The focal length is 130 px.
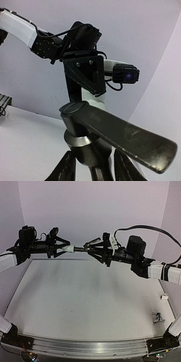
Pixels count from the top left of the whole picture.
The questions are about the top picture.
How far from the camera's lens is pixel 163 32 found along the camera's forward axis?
2.062 ft

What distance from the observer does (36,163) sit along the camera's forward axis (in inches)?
16.02

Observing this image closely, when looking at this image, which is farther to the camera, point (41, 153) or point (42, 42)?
point (41, 153)

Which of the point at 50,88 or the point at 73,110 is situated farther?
the point at 50,88

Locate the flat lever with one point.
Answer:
[126, 136]

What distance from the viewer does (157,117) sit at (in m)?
0.614

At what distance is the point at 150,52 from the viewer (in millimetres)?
671

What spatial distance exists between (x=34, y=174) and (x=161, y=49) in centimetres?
88.3

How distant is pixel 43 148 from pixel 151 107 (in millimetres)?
593

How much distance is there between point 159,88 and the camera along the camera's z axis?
659 millimetres

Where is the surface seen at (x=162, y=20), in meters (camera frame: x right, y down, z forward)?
(0.411, -0.406, 0.593)

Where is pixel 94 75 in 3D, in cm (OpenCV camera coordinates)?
(0.6, -2.4, 20.7)

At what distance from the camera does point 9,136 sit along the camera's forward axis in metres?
0.458

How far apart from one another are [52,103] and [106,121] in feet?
2.182

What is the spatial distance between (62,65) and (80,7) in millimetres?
297

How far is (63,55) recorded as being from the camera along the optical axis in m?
0.215

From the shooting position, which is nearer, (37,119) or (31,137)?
(31,137)

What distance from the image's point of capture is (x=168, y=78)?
607 millimetres
